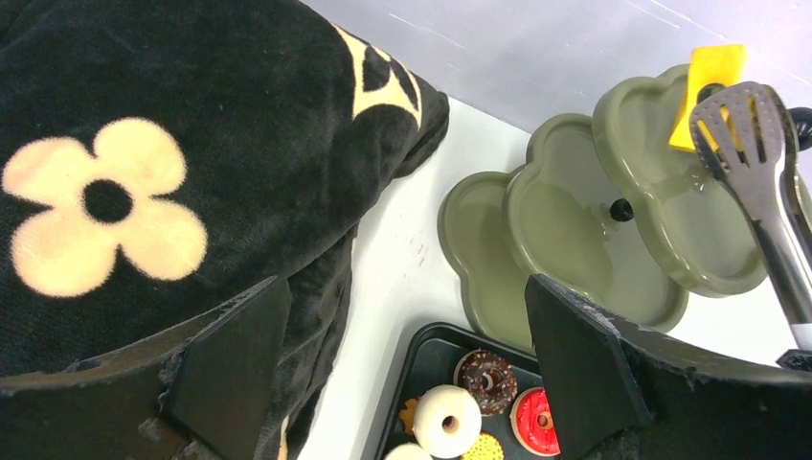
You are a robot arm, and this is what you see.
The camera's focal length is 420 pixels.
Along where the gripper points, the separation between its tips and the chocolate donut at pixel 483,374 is eight centimetres.
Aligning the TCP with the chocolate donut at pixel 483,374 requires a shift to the right.
